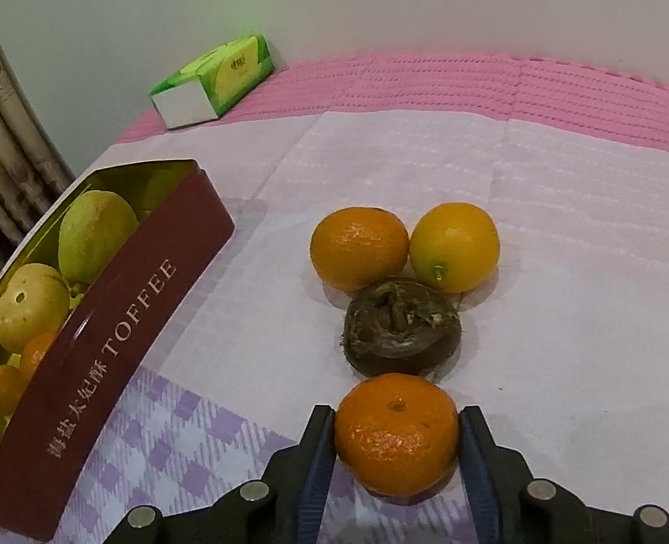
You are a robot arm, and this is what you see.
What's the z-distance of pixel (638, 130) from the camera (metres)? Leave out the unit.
0.205

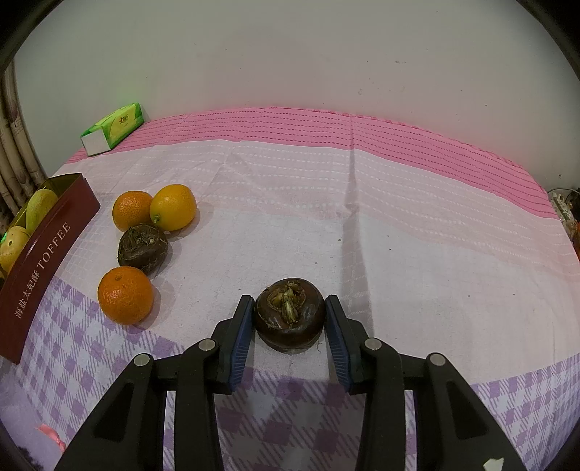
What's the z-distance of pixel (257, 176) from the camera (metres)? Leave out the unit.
0.211

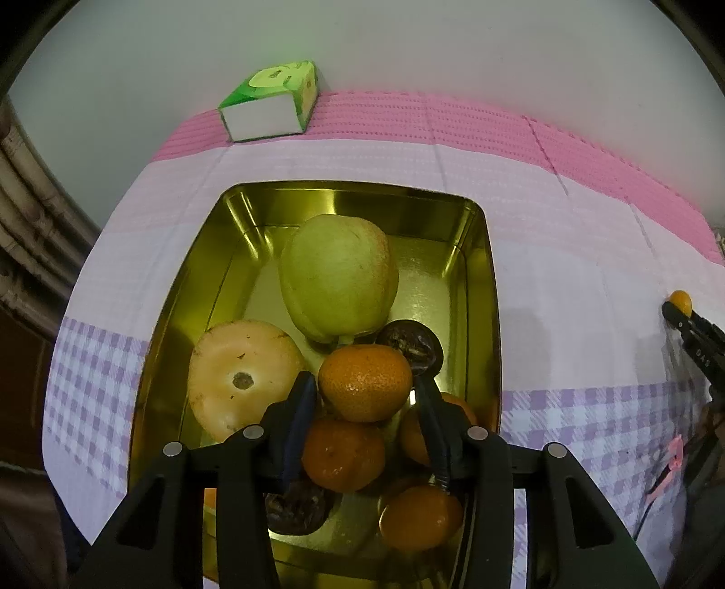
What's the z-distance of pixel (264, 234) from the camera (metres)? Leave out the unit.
0.203

